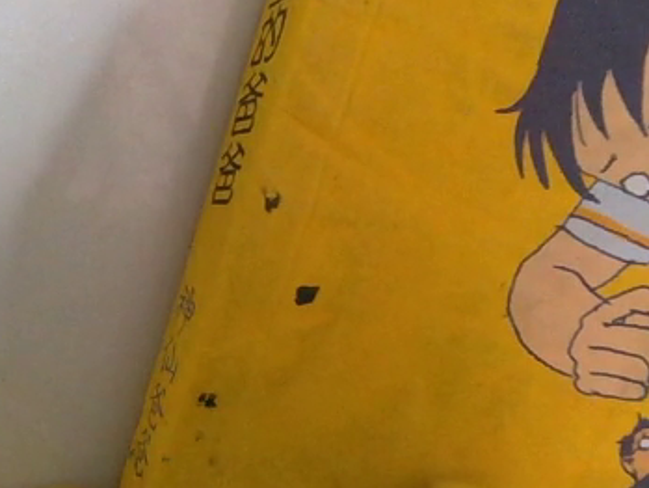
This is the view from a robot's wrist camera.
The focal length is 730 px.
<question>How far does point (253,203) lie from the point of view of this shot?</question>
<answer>3.0 inches</answer>
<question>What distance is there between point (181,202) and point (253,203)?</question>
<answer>0.4 inches</answer>
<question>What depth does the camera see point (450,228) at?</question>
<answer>3.3 inches</answer>
